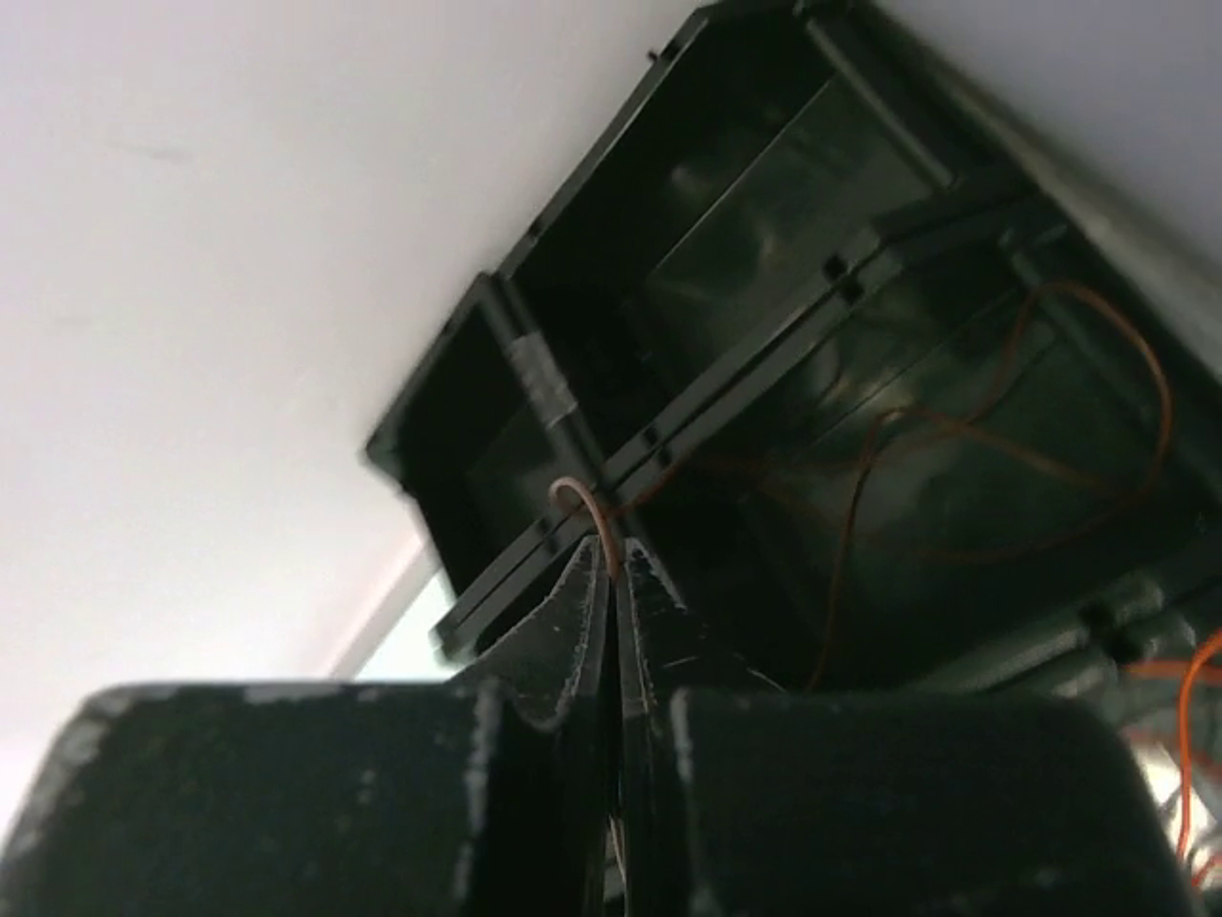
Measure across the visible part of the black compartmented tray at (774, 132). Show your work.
Physical size ≈ 17.3 cm
Edge pixels: (535, 339), (888, 53)
Size in the image = √((888 − 535)² + (339 − 53)²) = 454 px
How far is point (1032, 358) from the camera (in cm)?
25.8
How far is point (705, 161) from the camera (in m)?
0.325
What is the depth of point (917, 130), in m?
0.251
